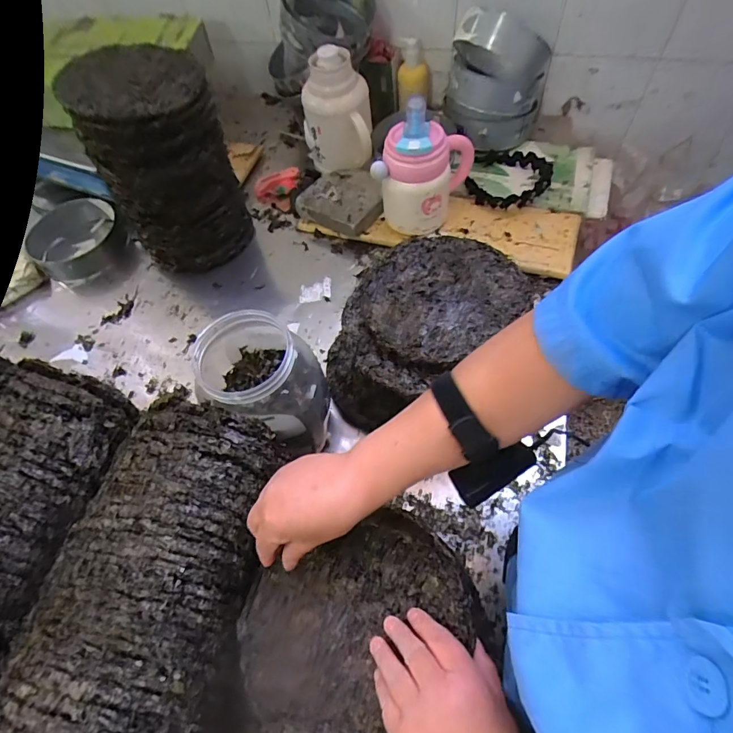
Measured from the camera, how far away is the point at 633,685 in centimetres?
20.3

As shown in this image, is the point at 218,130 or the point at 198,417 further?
the point at 218,130

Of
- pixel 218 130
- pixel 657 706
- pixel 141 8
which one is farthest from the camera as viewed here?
pixel 141 8

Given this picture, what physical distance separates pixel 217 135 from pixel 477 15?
48.1 centimetres

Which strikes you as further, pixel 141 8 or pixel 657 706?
pixel 141 8

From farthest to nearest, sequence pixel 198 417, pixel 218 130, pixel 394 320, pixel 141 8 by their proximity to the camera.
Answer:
1. pixel 141 8
2. pixel 218 130
3. pixel 394 320
4. pixel 198 417

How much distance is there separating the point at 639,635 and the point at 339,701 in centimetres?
25.9

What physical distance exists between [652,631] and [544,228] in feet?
2.324

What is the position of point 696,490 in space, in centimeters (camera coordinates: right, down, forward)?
(14.7, 5.6, 19.9)

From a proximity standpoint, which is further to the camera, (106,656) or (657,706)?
(106,656)

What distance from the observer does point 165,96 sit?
61.0 cm

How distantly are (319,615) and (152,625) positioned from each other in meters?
0.139

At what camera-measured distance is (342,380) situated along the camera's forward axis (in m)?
0.659

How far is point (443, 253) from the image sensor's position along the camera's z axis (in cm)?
57.7

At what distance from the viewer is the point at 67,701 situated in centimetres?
34.2

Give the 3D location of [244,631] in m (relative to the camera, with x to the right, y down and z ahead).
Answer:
(-0.109, 0.237, 0.398)

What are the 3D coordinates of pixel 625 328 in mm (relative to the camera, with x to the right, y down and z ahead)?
(154, -23, 265)

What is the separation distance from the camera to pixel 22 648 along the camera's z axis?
14.80 inches

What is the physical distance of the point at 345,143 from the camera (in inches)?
32.62

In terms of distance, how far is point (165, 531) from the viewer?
0.401 metres

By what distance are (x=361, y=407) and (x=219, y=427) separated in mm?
226

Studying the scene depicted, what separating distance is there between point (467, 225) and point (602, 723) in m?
0.734

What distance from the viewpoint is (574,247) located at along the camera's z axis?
0.750m
